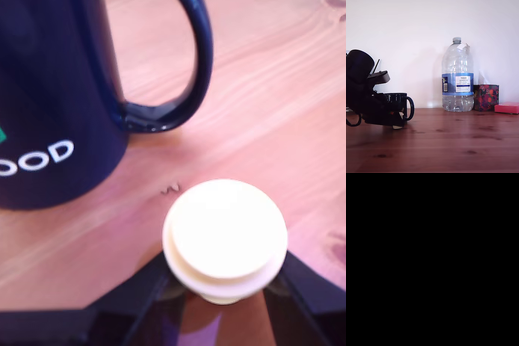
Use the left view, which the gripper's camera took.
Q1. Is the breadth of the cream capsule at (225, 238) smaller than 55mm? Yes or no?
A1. yes

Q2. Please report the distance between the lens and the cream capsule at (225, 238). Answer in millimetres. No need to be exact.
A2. That's 98mm.

